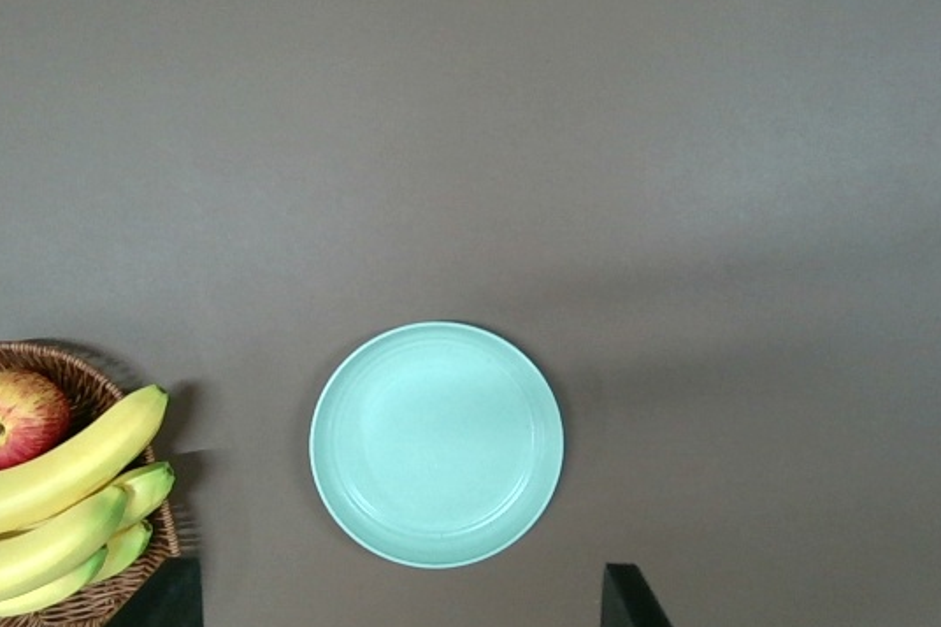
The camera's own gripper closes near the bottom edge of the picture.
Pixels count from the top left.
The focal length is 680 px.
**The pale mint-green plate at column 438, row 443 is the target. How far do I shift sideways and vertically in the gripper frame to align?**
0.1 inches to the right, 2.0 inches down.

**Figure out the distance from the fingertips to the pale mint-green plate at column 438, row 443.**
~15.3 inches.

